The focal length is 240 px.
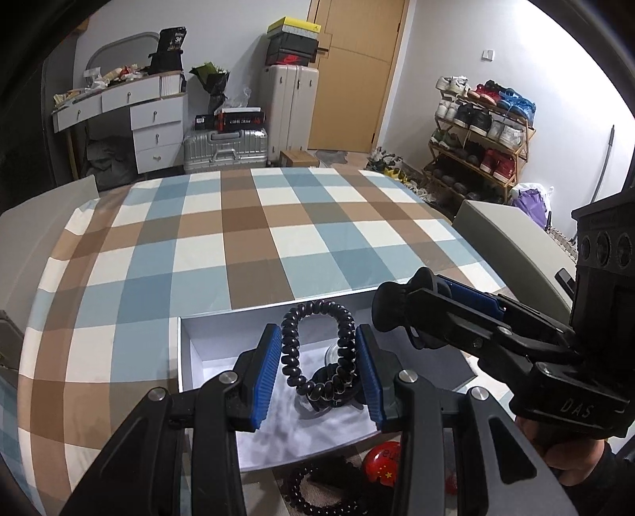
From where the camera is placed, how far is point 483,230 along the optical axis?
401mm

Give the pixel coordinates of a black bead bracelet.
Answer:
(317,492)

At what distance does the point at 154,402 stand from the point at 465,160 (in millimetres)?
1641

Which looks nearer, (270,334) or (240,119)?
(270,334)

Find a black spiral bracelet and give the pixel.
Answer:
(317, 345)

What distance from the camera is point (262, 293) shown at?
0.242 meters

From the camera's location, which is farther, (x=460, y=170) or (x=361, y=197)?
(x=460, y=170)

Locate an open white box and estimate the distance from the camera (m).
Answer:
[190, 357], 0.138 m

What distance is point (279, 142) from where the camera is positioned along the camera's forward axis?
1.395 meters

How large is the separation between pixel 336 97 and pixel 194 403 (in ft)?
7.557

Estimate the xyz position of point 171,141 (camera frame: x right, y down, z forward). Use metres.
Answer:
(-0.894, -0.794, 1.134)

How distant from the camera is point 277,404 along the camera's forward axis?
16.3 centimetres

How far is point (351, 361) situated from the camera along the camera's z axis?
119mm

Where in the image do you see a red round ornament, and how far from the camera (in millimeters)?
(380, 464), 130 millimeters

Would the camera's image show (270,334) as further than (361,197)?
No

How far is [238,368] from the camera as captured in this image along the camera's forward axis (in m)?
0.082

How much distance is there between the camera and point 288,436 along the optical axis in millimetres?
146

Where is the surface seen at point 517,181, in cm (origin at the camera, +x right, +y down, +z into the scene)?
(116.6, -52.7, 100.3)

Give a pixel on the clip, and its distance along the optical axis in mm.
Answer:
[392,305], 127 mm

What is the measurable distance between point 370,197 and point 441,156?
1.451 m

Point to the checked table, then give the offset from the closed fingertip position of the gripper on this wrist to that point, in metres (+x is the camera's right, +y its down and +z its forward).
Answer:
(258,237), offset (-0.076, -0.078, 0.176)

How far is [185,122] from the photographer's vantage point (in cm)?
115.3

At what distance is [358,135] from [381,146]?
281mm
